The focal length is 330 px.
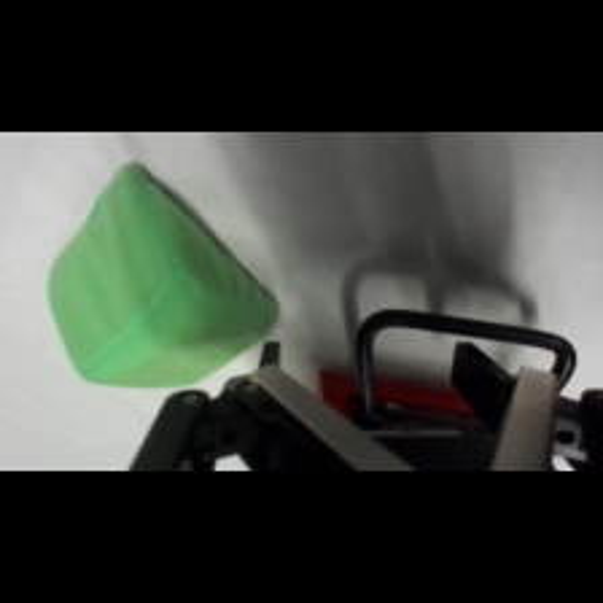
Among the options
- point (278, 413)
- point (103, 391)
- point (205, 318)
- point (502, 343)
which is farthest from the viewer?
point (103, 391)

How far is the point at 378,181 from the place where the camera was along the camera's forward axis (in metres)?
0.143

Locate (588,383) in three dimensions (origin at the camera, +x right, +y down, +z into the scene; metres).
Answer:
(0.171, 0.047, 0.195)

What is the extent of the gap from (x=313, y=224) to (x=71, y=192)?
0.368 feet

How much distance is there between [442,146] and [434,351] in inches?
4.26

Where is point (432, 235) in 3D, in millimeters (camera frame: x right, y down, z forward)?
(61, -33, 155)

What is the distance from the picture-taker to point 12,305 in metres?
0.181

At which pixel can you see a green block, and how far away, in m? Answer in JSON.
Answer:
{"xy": [154, 284], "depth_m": 0.125}

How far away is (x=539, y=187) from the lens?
0.143 metres

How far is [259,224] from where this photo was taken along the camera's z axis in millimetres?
155

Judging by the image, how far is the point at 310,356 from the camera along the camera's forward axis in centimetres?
19.2

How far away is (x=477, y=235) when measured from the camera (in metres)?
0.154

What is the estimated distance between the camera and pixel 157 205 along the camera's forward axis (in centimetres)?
13.2

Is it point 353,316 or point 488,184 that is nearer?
point 488,184

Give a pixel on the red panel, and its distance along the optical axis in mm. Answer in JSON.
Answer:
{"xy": [391, 399], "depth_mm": 179}

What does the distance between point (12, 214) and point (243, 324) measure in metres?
0.123

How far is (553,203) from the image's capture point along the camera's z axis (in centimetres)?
14.6

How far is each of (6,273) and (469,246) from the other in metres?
0.237

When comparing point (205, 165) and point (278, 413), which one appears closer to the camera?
point (278, 413)

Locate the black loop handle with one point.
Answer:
(458,337)
